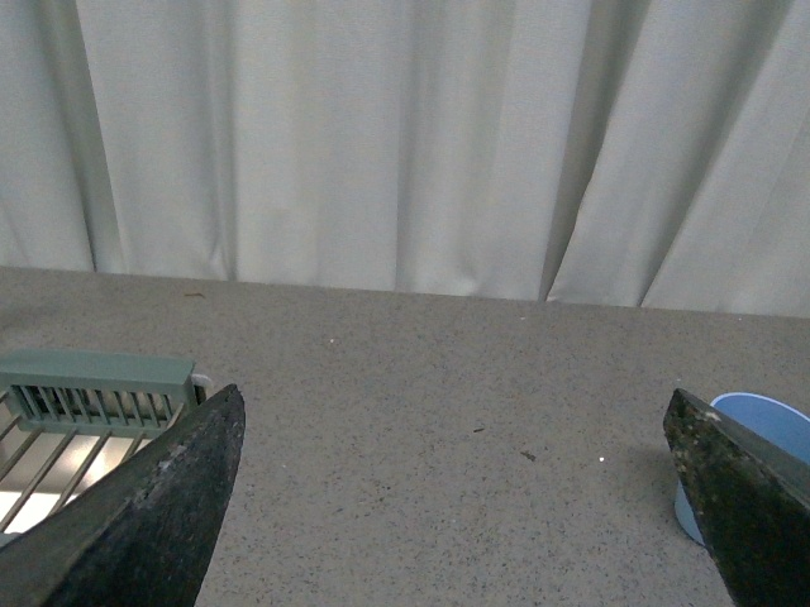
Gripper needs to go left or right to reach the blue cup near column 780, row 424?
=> right
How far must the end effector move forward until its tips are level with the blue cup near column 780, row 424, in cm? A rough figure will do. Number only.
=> 21
